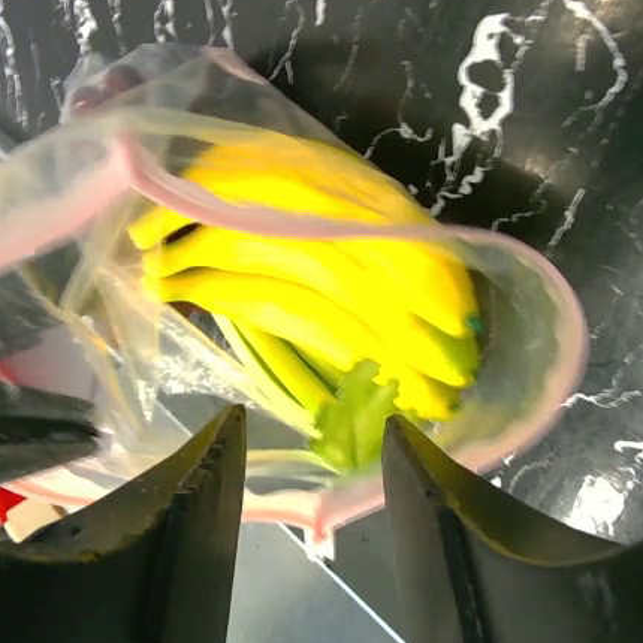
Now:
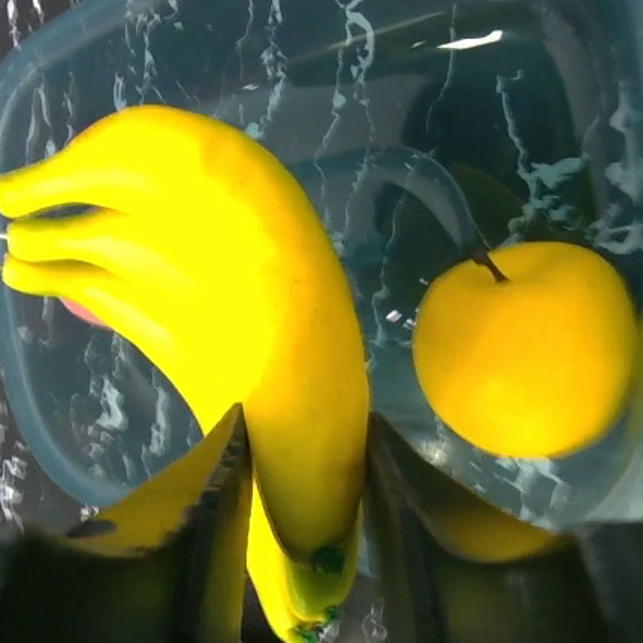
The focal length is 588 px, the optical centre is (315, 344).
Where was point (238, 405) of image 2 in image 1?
moved
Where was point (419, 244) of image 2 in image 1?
out of view
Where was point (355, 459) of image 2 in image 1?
moved
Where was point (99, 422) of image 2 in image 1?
out of view
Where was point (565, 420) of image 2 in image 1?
out of view
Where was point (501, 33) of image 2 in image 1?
out of view
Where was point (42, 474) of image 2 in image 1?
out of view
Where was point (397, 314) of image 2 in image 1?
out of view
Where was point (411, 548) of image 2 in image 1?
on the gripper
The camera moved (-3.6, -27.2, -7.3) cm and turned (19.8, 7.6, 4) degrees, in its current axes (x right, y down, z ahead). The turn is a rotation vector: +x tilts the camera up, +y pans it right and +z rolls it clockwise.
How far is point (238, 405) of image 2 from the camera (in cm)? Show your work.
Match in image 1: it moved, so can't triangulate
Depth by eye ≈ 13.7 cm
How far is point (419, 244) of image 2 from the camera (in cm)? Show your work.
Match in image 1: out of view, so can't triangulate
Depth by eye ≈ 28.1 cm
